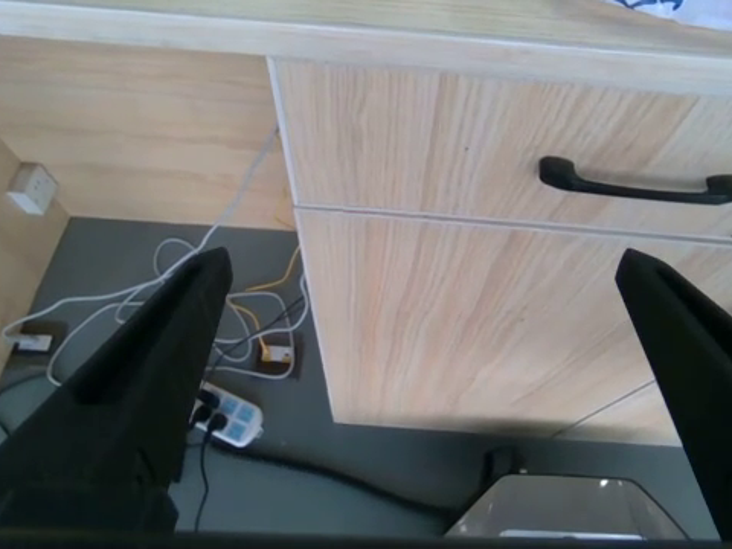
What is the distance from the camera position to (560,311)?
1.478ft

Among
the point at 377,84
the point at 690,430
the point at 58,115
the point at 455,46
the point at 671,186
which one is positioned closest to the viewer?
the point at 690,430

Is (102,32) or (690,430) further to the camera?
(102,32)

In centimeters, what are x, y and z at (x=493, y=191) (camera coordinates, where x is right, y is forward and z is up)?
(8.0, 31.3, 5.2)

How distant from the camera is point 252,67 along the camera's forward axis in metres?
0.742

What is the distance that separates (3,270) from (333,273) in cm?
81.3

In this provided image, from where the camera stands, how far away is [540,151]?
0.916 feet

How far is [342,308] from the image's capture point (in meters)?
0.476

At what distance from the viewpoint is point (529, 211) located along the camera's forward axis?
12.87 inches

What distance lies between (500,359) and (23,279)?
2.969ft

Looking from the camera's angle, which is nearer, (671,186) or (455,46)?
(455,46)

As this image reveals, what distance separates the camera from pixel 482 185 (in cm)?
30.8

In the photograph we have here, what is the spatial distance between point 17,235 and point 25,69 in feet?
1.076

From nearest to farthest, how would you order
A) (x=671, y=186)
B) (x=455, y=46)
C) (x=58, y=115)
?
(x=455, y=46) < (x=671, y=186) < (x=58, y=115)

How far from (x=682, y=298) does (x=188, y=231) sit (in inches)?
42.31

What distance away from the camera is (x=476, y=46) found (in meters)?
0.219

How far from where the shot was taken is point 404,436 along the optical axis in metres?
0.922

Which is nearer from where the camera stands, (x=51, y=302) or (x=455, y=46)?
(x=455, y=46)

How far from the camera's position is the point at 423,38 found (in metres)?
0.217

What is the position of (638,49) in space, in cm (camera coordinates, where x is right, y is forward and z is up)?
(12.1, 21.9, 10.0)

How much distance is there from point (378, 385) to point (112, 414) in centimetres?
61.4

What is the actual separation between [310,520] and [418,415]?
0.882 ft

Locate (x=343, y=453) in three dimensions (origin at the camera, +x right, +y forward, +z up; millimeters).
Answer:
(-39, 909, -324)
